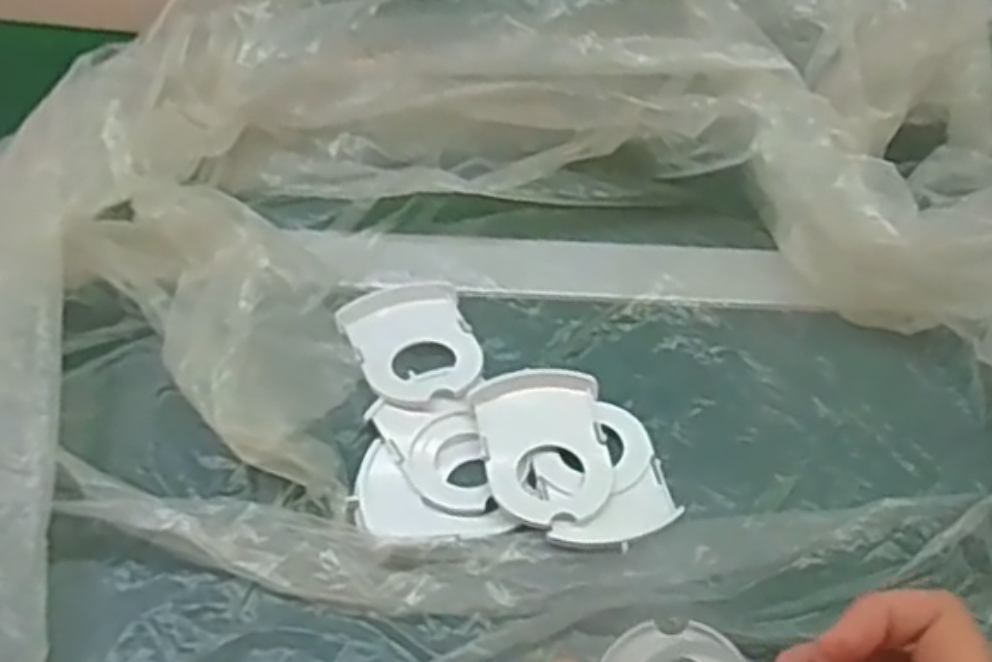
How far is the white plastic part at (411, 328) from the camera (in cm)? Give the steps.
Endpoints: (387, 288), (440, 398)
Real size: about 5.8 cm
Size in pixels = sqrt((440 - 387)^2 + (398 - 288)^2) = 122 px
Focal length: about 1000 px
Distance from the camera = focal length * real size / size in pixels = 1000 * 5.8 / 122 = 47.5 cm
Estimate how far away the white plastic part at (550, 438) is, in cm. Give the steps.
Endpoints: (519, 371), (552, 525)
Real size: about 7.0 cm
Size in pixels = sqrt((552 - 519)^2 + (525 - 371)^2) = 157 px
Distance from the camera = focal length * real size / size in pixels = 1000 * 7.0 / 157 = 44.6 cm
